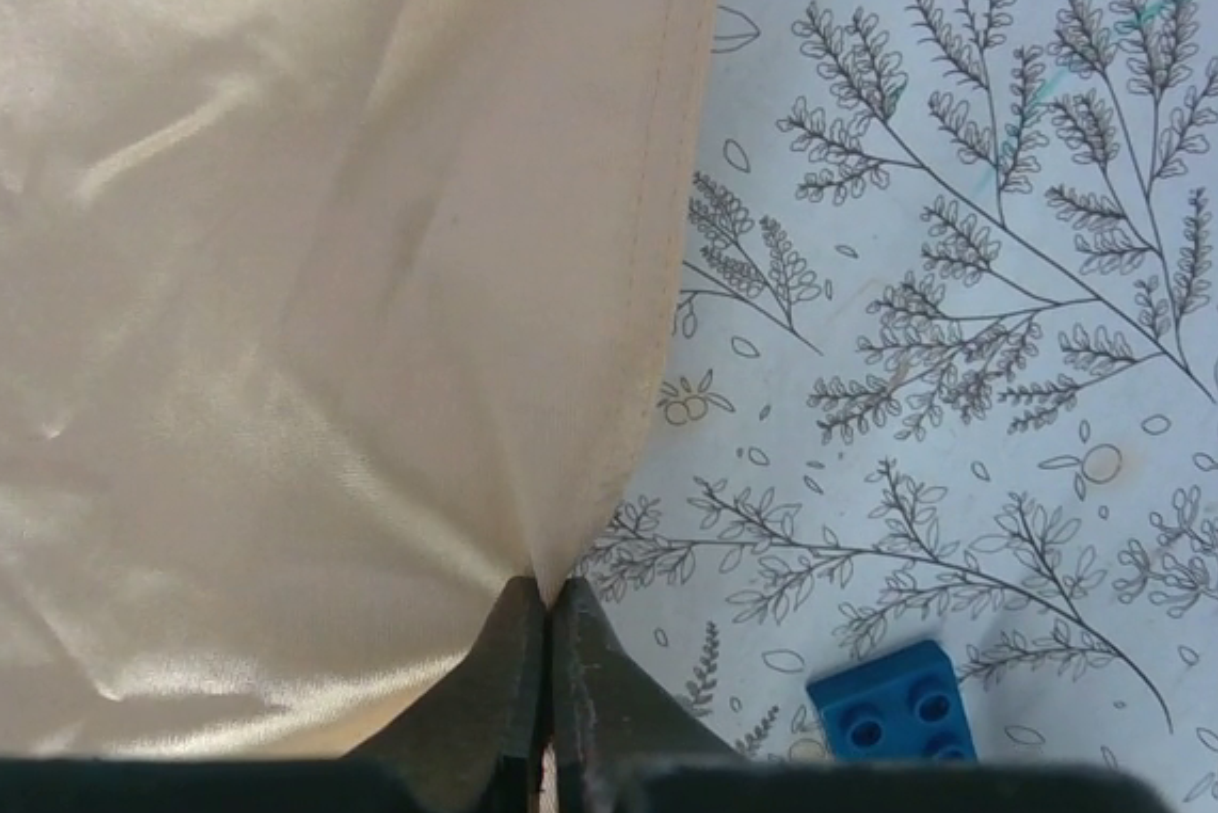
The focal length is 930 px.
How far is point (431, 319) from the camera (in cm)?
17.5
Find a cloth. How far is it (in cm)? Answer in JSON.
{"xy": [158, 257], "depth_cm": 17.0}
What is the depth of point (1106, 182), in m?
0.182
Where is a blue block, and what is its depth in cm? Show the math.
Pixel: (888, 700)
Opposite edges: (829, 739), (960, 696)
Size in the image = sqrt((960 - 829)^2 + (739 - 696)^2) = 138 px
Real size ≈ 3.0 cm
Depth = focal length * real size / size in the image = 930 * 3.0 / 138 = 20.2 cm
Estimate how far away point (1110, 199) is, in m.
0.183
